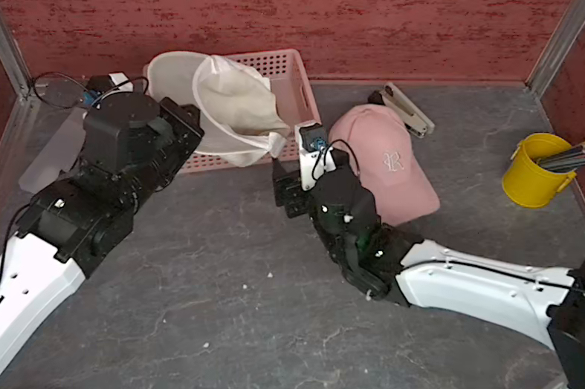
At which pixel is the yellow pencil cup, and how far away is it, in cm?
(527, 183), 97.1 cm
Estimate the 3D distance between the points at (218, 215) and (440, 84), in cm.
61.6
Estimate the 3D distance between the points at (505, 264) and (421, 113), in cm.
63.3
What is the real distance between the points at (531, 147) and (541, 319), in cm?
59.3
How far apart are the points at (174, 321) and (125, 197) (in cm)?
42.3
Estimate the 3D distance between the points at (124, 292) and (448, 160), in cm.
68.6
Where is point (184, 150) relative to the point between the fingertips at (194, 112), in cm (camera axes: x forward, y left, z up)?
-9.2, 0.1, -4.8
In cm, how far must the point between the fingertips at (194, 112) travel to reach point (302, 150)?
15.4
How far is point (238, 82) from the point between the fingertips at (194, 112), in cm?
15.9
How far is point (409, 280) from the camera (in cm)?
60.3
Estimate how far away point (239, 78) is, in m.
0.864
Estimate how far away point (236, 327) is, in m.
0.881
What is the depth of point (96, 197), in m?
0.534
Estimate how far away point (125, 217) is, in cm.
51.8
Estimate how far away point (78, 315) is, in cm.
89.7
